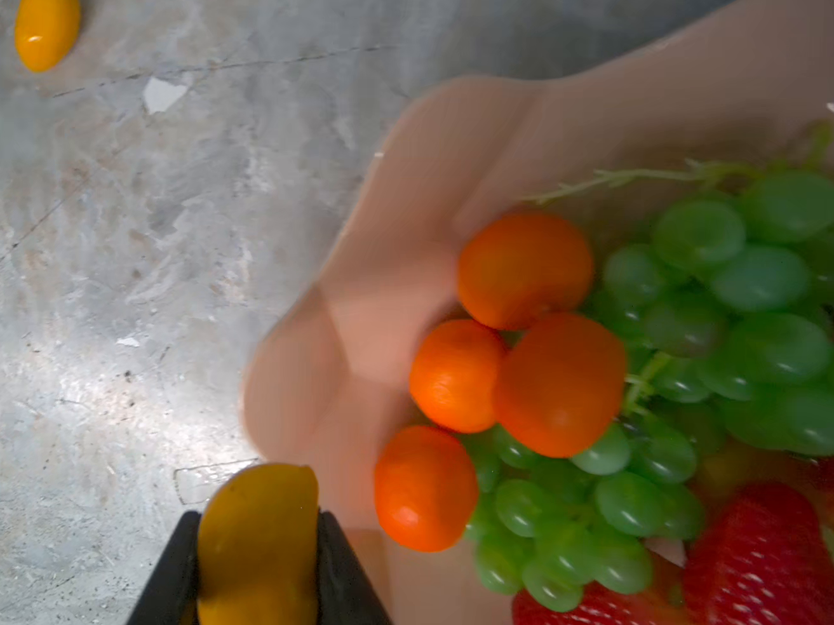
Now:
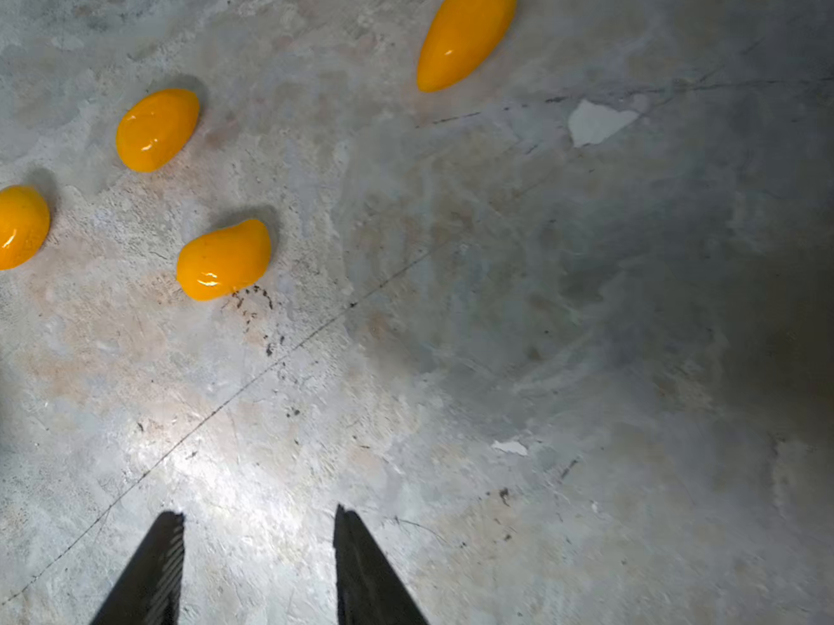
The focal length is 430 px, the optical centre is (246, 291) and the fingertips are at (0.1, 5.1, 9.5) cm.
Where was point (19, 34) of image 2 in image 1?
out of view
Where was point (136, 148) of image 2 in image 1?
out of view
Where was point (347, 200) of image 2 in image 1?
[1, 161]
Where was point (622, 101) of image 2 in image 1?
[176, 78]
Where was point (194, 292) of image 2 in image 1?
out of view
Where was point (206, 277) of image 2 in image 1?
out of view
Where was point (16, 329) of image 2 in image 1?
out of view
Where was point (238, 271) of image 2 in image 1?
out of view
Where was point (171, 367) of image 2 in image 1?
out of view
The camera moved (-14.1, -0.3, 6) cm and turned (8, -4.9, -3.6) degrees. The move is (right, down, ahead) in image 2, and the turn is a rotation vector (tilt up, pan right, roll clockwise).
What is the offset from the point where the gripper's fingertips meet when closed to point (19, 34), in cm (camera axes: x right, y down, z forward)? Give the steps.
Match in image 1: out of view, so can't triangulate
Depth by eye ≈ 20.7 cm
Right of the camera ≈ -11.0 cm
Down from the camera ≈ -11.6 cm
From the fingertips = (right, down, depth) - fingertips = (-11.0, -11.6, 20.7) - (0.1, 5.1, 9.5) = (-11.1, -16.7, 11.2) cm
Would closing now pinch that exact spot? no
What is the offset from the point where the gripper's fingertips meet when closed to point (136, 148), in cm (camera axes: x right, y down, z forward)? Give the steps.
Match in image 1: out of view, so can't triangulate
Depth by eye ≈ 17.0 cm
Right of the camera ≈ -4.4 cm
Down from the camera ≈ -5.3 cm
From the fingertips = (right, down, depth) - fingertips = (-4.4, -5.3, 17.0) - (0.1, 5.1, 9.5) = (-4.5, -10.4, 7.5) cm
Would closing now pinch that exact spot? no
